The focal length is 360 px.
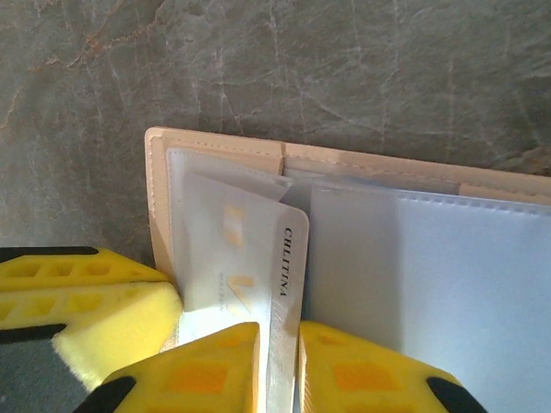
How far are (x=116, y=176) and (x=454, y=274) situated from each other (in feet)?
0.458

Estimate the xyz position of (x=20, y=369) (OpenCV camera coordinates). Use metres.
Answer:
(-0.068, 0.044, 0.097)

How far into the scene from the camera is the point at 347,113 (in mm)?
88

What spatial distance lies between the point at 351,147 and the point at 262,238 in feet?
0.111

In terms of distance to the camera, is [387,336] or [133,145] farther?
[133,145]

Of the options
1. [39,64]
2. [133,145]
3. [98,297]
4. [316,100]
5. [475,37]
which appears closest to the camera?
[475,37]

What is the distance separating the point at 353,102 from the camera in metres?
0.087

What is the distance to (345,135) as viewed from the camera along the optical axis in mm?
90

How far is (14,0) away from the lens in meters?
0.199

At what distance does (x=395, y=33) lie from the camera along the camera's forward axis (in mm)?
79

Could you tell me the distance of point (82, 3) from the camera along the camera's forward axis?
0.156 m

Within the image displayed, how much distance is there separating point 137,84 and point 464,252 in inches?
5.01

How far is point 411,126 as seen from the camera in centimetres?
8.0

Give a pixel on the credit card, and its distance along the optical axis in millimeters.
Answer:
(238, 253), 106 millimeters

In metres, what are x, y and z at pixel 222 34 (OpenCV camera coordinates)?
(-0.016, -0.053, 0.110)

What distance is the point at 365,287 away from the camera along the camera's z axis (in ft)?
0.282

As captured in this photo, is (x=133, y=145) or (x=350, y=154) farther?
(x=133, y=145)

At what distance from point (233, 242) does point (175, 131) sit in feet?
0.147
